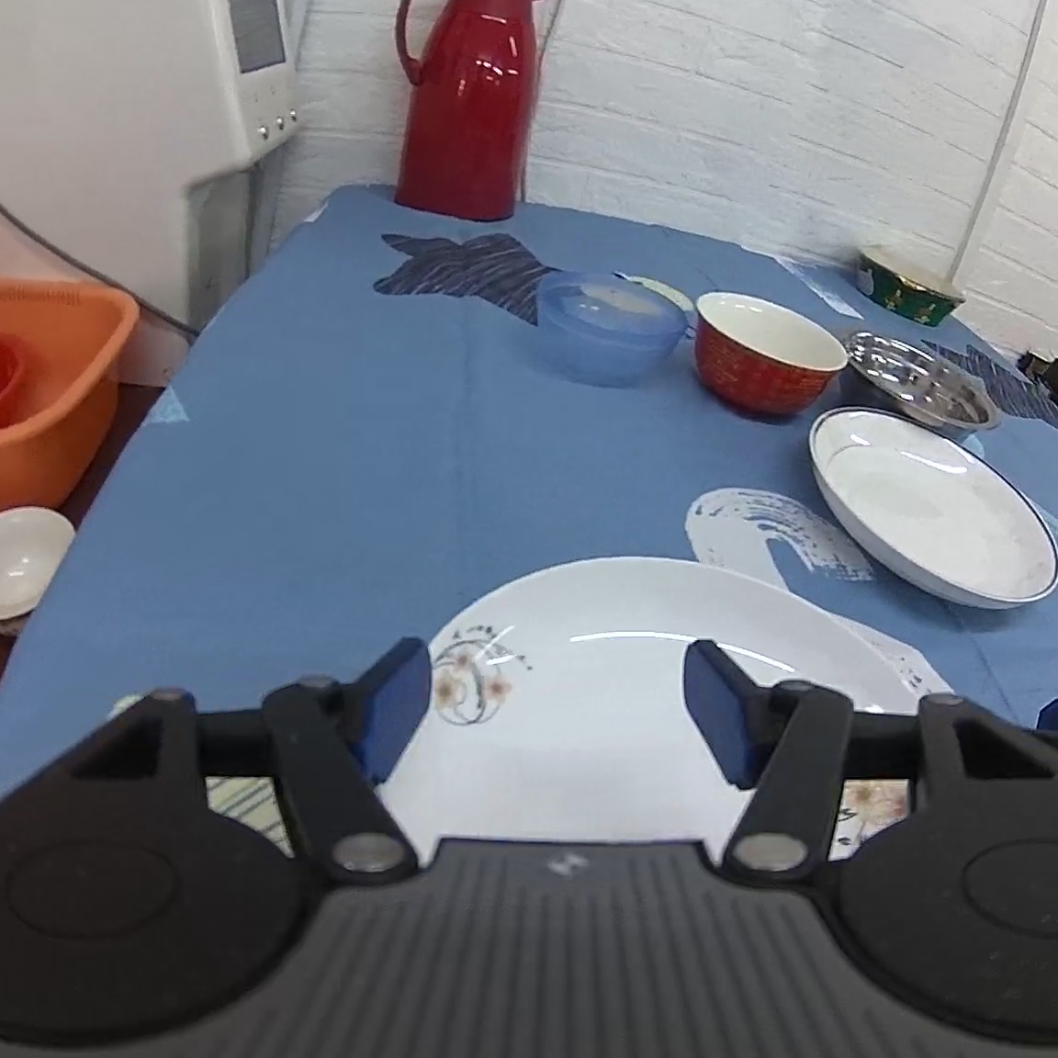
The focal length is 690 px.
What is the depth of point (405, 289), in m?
0.494
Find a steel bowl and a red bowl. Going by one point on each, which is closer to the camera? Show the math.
Steel bowl: at (957, 396), depth: about 49.0 cm
Red bowl: at (763, 358), depth: about 40.1 cm
Depths: 40.1 < 49.0
Closer: red bowl
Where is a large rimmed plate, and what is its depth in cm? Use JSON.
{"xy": [921, 503], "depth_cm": 39.7}
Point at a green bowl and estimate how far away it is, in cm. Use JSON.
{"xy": [885, 280], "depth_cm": 79.2}
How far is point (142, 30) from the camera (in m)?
0.410
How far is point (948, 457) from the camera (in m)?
0.421
